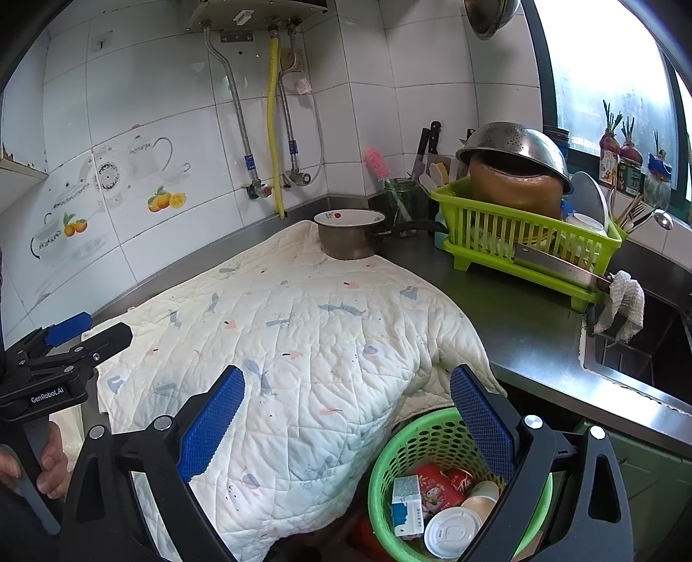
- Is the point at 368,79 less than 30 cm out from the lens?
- no
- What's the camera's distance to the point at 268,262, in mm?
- Looks like 714 mm.
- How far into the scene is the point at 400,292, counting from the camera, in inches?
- Somewhere near 20.7 in.
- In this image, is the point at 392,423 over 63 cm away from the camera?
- no
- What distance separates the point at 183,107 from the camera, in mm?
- 432 mm.
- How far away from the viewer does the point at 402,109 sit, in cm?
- That's 72.4 cm.
